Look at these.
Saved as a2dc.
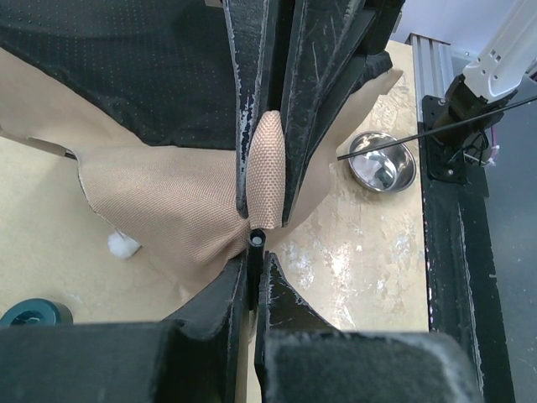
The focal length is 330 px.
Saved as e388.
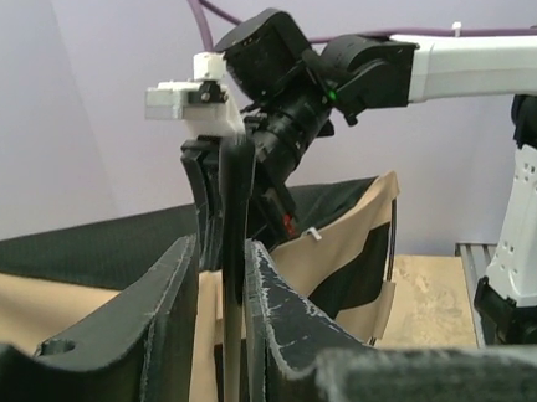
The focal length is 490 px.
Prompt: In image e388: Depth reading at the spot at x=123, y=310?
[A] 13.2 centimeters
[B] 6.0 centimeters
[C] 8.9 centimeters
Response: C

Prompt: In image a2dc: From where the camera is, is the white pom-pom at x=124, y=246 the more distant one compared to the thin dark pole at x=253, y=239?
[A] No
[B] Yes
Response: B

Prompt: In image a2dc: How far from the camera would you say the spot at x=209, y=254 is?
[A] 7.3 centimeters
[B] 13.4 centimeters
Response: B

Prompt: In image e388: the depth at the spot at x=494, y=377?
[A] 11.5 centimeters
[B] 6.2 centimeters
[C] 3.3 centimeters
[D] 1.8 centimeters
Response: C

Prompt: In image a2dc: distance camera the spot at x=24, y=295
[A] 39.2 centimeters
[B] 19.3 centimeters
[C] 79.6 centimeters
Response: A

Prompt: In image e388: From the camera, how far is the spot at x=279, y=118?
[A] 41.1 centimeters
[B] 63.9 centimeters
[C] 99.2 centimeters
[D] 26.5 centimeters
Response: A

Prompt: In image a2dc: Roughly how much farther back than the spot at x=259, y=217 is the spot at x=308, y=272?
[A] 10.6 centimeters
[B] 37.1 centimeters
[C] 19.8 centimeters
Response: B

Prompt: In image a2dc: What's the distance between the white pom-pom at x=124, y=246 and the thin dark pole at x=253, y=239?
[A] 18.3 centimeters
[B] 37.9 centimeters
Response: B

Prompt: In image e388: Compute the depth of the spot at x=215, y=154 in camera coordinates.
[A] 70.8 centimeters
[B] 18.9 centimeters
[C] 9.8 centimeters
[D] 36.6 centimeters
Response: D

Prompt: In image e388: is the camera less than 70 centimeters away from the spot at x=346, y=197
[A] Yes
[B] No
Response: A

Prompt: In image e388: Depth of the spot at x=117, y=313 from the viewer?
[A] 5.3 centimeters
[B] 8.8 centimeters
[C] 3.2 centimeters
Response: B

